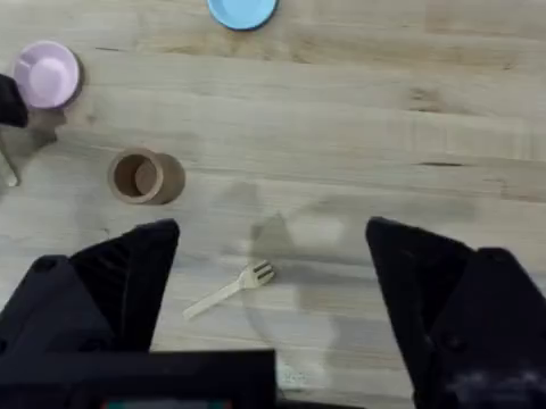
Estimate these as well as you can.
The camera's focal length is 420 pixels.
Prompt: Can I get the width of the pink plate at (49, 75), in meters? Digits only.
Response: 0.081

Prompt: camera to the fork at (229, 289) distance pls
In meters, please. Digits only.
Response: 0.467

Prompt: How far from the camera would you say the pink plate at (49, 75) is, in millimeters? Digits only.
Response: 483

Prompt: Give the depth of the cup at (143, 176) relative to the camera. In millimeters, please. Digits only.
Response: 459

